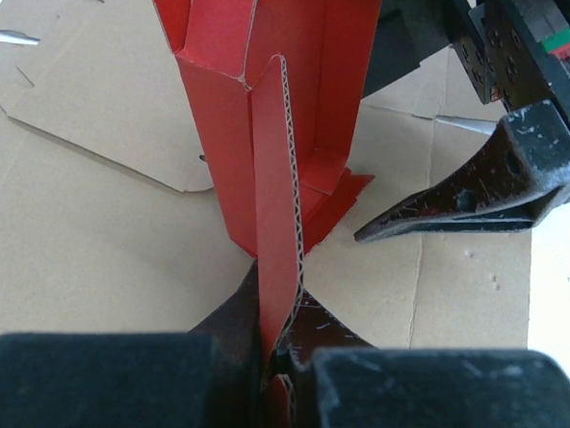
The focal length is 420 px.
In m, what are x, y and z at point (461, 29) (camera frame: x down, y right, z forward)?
(-0.076, 0.072, 0.171)

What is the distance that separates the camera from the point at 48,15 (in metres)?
0.286

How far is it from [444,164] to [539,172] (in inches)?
6.10

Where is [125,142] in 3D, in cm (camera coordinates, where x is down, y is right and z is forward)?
(-4.4, -9.9, 25.4)

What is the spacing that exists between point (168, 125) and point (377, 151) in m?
0.130

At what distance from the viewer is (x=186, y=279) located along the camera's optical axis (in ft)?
0.750

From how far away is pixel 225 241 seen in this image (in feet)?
0.774

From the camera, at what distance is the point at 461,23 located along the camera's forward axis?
167 mm

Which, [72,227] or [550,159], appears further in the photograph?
[72,227]

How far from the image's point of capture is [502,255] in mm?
236

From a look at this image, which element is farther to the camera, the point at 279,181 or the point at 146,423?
the point at 279,181

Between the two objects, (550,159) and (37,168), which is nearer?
(550,159)

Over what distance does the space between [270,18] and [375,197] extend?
125 millimetres

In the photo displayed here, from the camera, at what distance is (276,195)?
0.322 feet

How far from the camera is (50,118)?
25.9 cm

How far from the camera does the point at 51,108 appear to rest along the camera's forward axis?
26.1cm

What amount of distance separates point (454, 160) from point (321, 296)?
0.117 m
